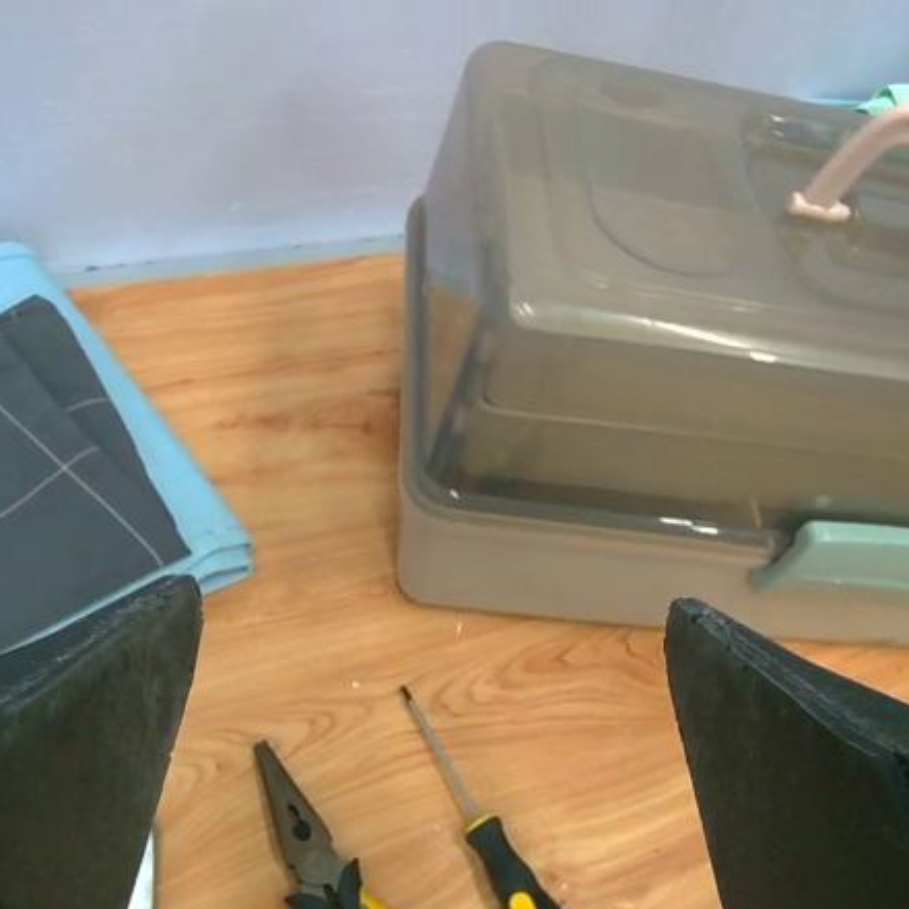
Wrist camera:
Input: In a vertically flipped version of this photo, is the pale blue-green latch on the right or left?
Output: Right
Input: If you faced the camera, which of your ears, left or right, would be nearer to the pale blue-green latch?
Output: Left
